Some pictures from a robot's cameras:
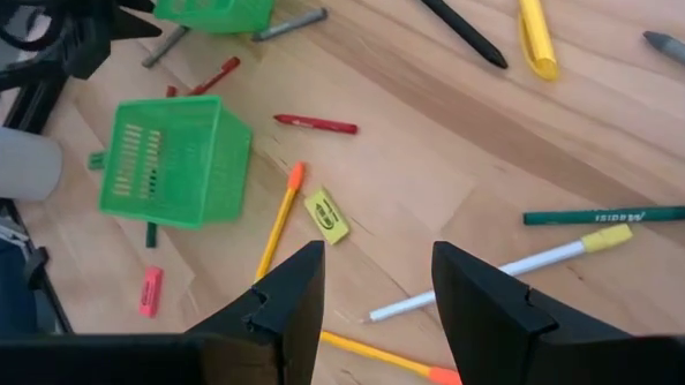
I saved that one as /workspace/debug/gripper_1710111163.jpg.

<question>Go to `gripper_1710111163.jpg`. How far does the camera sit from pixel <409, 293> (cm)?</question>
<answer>26.9</answer>
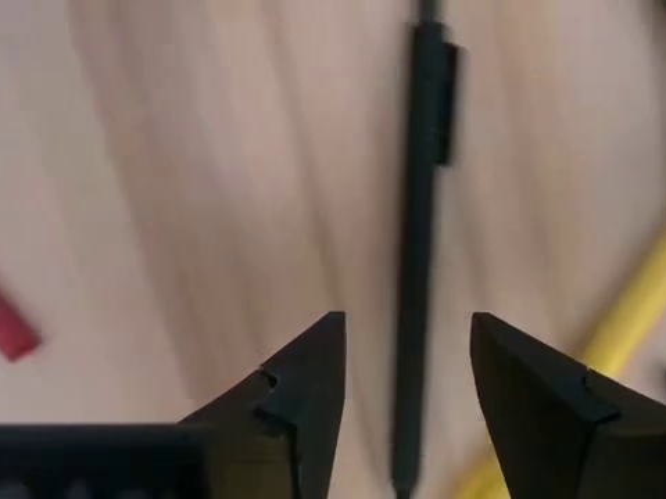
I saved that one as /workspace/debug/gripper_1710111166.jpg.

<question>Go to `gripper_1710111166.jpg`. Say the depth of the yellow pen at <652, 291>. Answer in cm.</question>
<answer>11.5</answer>
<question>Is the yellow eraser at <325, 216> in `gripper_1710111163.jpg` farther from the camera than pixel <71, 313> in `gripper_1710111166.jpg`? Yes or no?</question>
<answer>yes</answer>
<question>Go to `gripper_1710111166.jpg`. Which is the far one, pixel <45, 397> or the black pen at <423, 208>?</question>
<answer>pixel <45, 397></answer>
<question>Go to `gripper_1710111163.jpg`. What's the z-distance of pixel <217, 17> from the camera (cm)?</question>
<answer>35.1</answer>
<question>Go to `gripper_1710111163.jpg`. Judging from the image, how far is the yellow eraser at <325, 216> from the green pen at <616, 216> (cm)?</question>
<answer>19.6</answer>
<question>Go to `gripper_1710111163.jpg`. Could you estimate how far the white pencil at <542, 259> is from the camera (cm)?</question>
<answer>22.8</answer>
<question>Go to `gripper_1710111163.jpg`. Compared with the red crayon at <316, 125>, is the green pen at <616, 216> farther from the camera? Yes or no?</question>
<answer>no</answer>
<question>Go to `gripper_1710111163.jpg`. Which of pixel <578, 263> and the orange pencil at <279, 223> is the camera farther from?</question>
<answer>orange pencil at <279, 223></answer>
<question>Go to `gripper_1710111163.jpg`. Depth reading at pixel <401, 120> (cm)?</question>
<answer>29.1</answer>
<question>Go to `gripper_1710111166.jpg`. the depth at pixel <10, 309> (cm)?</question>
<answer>13.7</answer>
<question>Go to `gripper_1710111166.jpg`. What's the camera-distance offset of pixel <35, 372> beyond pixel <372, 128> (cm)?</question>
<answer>2.3</answer>
